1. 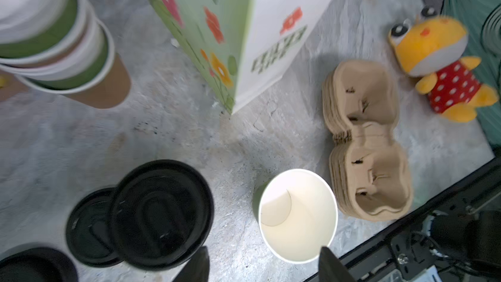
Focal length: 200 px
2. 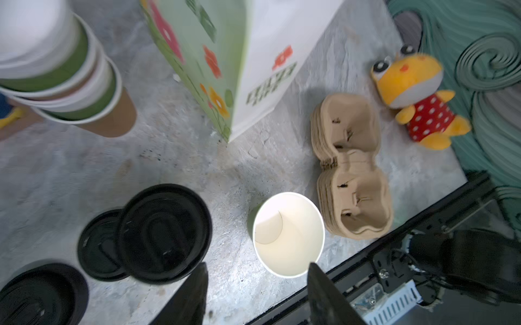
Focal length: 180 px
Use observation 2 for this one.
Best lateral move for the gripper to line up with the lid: left.
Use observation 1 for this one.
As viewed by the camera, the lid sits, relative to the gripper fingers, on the left.
